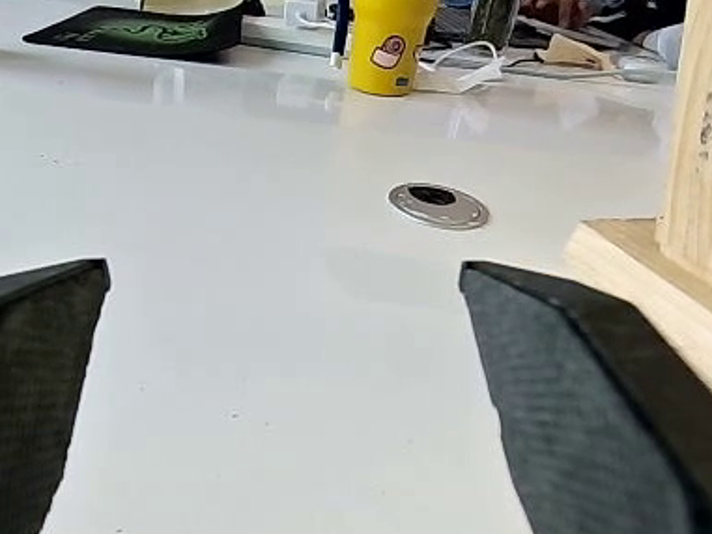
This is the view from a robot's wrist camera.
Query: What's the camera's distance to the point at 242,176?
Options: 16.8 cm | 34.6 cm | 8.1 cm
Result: 34.6 cm
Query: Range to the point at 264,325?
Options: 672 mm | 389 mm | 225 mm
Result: 225 mm
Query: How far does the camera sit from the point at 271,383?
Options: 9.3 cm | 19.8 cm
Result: 19.8 cm
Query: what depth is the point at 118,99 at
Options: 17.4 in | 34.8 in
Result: 17.4 in
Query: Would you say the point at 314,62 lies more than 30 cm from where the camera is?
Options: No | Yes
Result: Yes
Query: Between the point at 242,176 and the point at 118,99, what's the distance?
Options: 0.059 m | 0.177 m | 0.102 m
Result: 0.177 m
